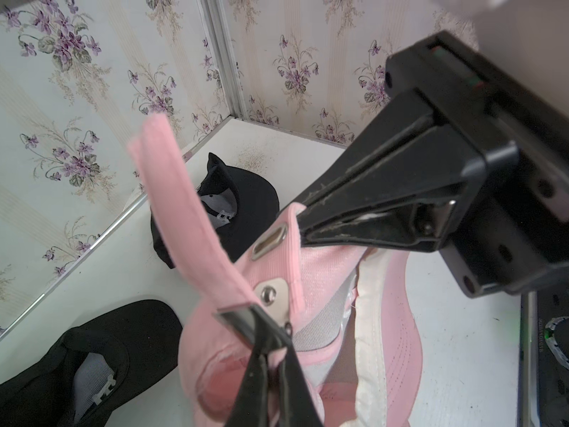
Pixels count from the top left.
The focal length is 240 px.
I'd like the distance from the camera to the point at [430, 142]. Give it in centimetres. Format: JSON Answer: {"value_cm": 8.9}
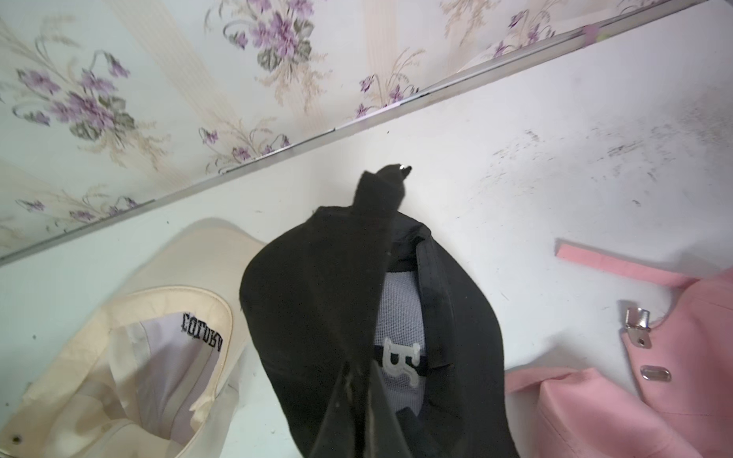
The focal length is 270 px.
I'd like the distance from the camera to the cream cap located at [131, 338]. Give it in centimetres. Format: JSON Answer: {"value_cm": 27.8}
